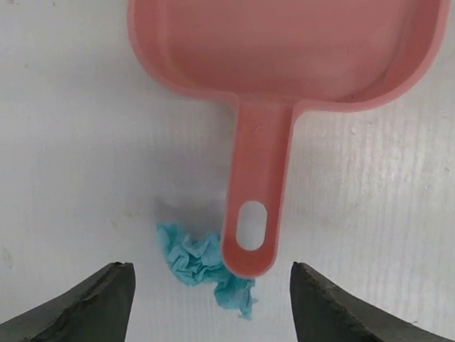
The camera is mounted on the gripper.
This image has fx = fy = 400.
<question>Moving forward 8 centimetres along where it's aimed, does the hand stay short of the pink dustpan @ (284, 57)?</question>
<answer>Yes.</answer>
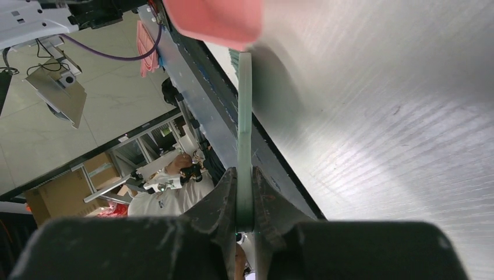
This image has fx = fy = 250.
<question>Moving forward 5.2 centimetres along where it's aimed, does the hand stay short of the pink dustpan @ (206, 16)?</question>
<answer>Yes.</answer>
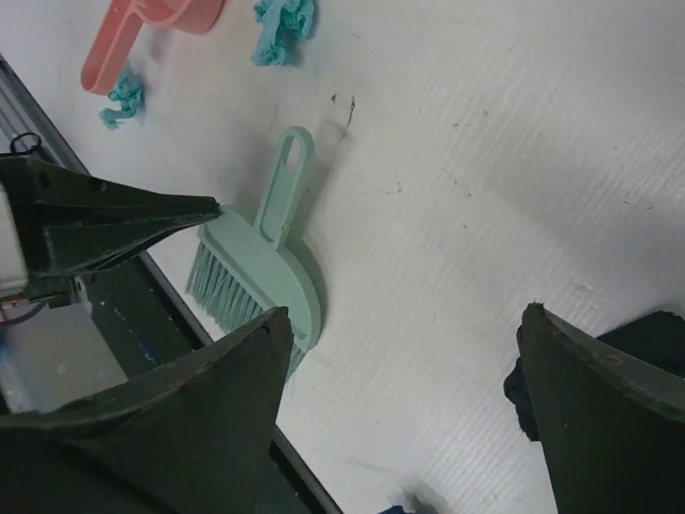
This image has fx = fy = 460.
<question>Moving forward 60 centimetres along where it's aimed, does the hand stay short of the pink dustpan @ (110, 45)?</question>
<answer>No.</answer>
